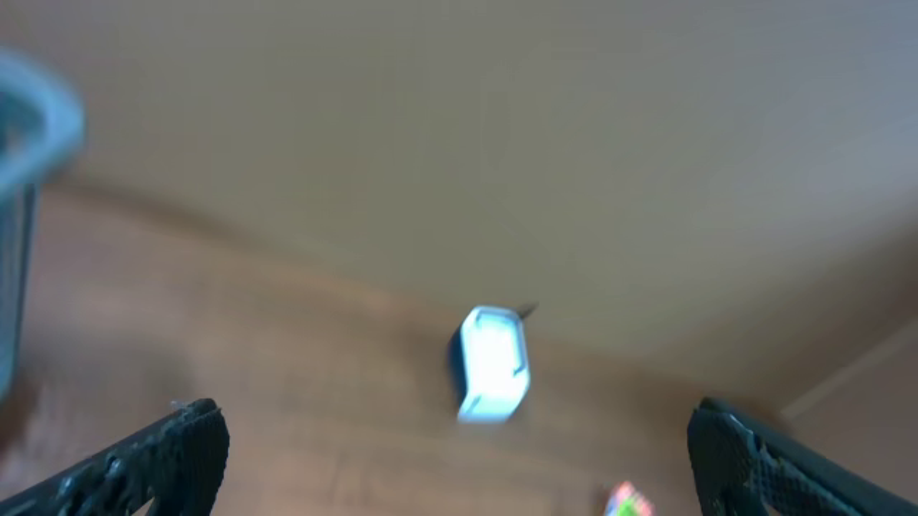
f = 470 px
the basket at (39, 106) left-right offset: left 26 cm
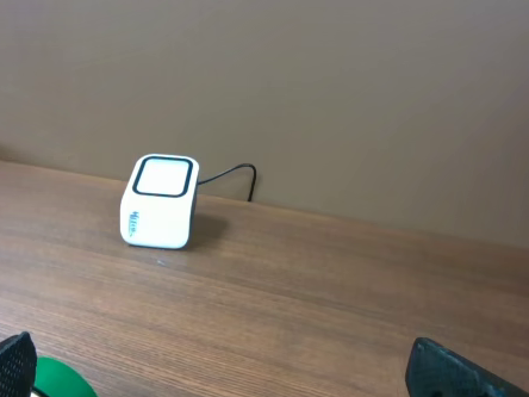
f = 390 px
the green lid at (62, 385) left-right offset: left 10 cm
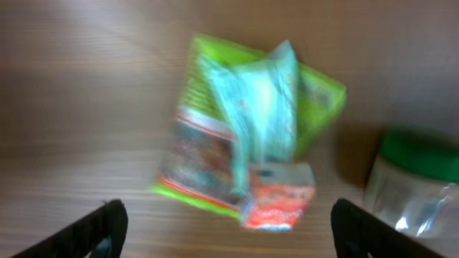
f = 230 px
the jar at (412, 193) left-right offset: right 15 cm
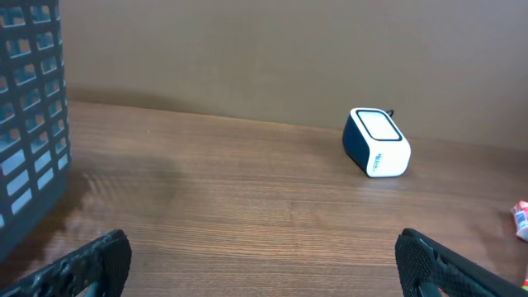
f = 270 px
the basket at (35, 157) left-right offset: left 23 cm
